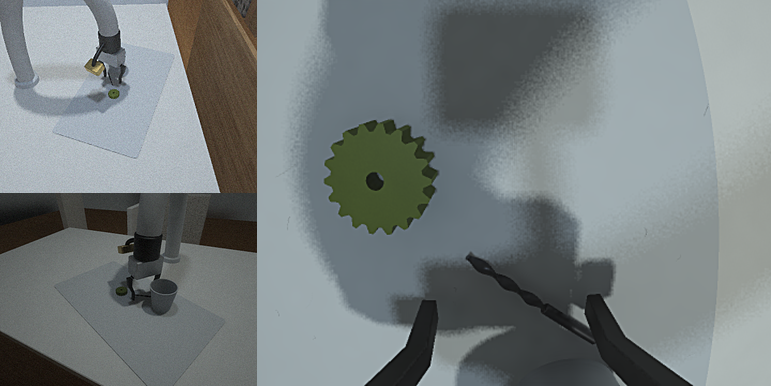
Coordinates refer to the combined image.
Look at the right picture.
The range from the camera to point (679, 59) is 122mm.
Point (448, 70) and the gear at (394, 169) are 41mm apart.
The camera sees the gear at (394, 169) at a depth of 118mm.
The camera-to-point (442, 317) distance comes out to 153mm.
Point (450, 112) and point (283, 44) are 78mm apart.
